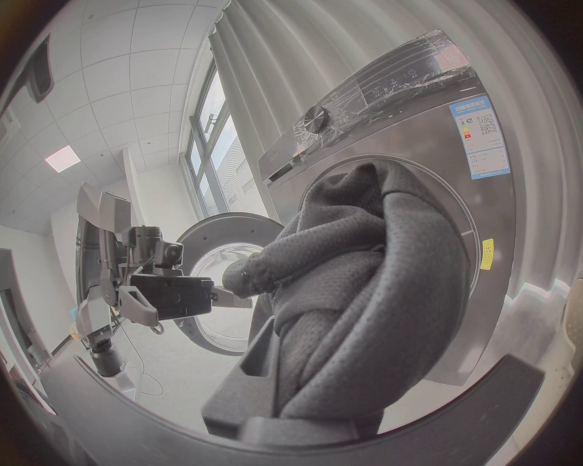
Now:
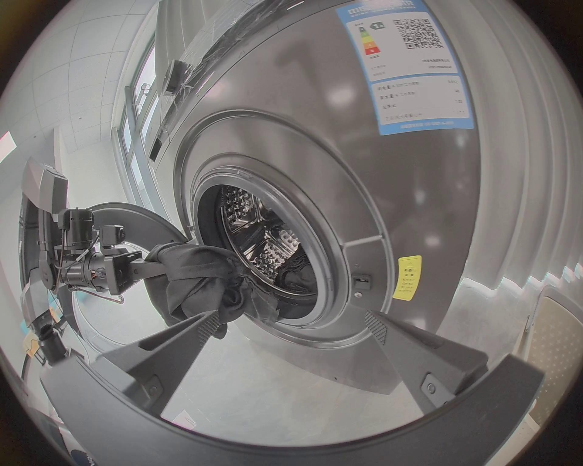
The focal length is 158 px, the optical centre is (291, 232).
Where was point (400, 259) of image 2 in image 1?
[483, 242]
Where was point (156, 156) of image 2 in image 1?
[279, 177]
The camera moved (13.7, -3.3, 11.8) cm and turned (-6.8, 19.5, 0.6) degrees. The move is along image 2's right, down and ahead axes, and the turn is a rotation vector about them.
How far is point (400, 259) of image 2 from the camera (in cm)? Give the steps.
In image 1: (483, 242)
Lens distortion: too large to triangulate
Depth ≈ 11.8 cm
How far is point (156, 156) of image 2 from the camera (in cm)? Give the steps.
In image 1: (279, 177)
Lens distortion: too large to triangulate
Depth ≈ 28.1 cm
